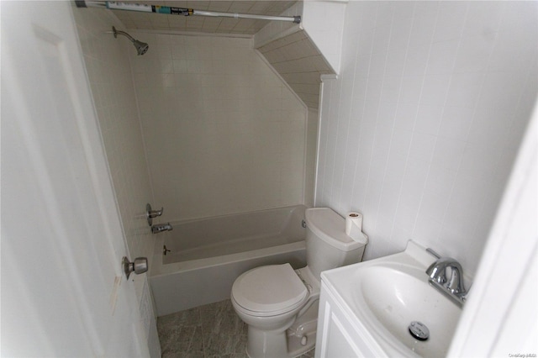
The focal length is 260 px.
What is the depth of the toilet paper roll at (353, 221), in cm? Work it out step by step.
Opposite edges: (350, 211), (350, 236)
Real size ≈ 12.8 cm
Size in pixels = 236 − 211 = 25 px
Depth = focal length × real size / size in pixels = 260 × 12.8 / 25 = 133.1 cm
